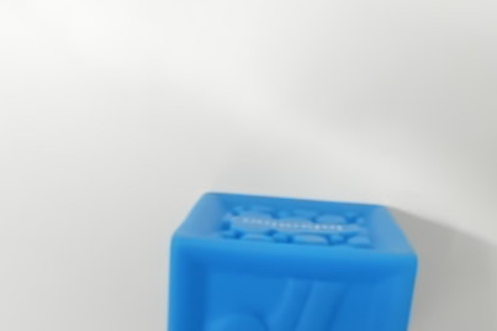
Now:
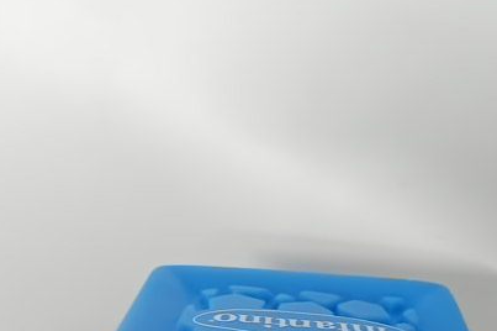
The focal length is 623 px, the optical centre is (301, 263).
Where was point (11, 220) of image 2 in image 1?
[78, 181]
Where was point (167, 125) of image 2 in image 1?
[199, 107]
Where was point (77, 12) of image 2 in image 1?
[133, 21]
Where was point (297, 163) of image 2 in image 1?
[299, 136]
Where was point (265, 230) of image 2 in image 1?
[275, 189]
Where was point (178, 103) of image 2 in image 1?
[208, 89]
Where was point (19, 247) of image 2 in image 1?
[84, 202]
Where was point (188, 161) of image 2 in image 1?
[215, 134]
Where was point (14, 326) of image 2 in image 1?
[78, 265]
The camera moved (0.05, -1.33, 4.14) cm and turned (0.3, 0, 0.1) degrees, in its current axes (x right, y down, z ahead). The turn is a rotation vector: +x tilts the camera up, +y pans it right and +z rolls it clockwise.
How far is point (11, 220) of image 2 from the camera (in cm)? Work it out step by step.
Same point in image 1: (78, 181)
Lens distortion: small
With the camera's turn undone = (78, 181) rotated by (-0.3, 0, -0.1) degrees = (78, 185)
Parallax in x = 78 - 11 = 67 px
Pixels from centre = 78 - 301 = -223 px
Depth = (focal length · move right - pixels from centre · move ahead) / parallax = (623 · 0.05 - (-223) · 4.14) / 67 = (31.15 - (-923.22)) / 67 = 954.37 / 67 = 14.2 cm
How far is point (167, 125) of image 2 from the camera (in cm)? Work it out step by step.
Same point in image 1: (199, 107)
Lens distortion: small
With the camera's turn undone = (199, 107) rotated by (-0.3, 0, -0.1) degrees = (199, 111)
Parallax in x = 199 - 167 = 32 px
Pixels from centre = 199 - 301 = -102 px
Depth = (focal length · move right - pixels from centre · move ahead) / parallax = (623 · 0.05 - (-102) · 4.14) / 32 = (31.15 - (-422.28)) / 32 = 453.43 / 32 = 14.2 cm
